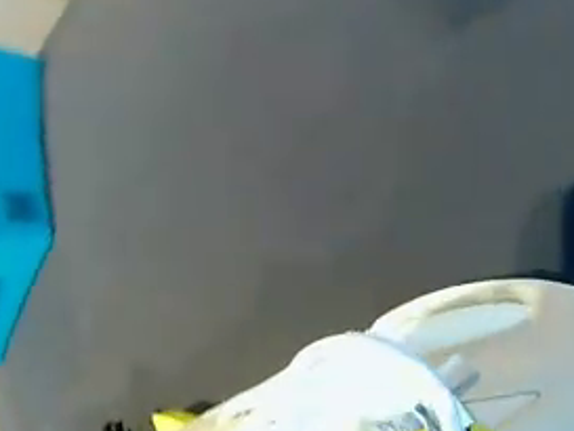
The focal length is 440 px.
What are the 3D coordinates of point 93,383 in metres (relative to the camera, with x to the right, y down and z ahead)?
(-0.204, 0.149, 0.387)

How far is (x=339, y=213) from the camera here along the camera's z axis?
0.754 feet

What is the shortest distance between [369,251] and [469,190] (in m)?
0.059

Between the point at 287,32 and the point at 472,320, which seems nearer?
the point at 472,320

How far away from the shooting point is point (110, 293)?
1.192 ft

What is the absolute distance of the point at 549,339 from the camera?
4.38 inches

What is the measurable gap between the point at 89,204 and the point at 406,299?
0.321 metres

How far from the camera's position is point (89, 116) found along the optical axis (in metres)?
0.419

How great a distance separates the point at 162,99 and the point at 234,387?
21.7 cm

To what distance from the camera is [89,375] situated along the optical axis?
392 millimetres

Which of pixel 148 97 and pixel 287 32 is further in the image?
pixel 148 97

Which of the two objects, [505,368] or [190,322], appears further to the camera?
[190,322]

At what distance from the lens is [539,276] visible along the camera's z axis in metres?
0.167

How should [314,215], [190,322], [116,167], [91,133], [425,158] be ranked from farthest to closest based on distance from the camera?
[91,133] > [116,167] > [190,322] > [314,215] > [425,158]

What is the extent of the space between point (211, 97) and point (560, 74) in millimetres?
220

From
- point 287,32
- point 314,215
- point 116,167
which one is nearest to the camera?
point 314,215

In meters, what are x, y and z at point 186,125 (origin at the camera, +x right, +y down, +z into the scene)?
(-0.077, -0.064, 0.314)

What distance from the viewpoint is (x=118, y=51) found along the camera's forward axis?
1.315ft

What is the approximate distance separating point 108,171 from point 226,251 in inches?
6.83

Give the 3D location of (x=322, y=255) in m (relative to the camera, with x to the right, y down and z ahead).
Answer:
(0.019, 0.021, 0.234)

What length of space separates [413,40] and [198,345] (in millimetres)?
228

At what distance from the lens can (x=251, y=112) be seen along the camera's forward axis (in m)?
0.275

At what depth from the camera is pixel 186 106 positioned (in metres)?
0.317
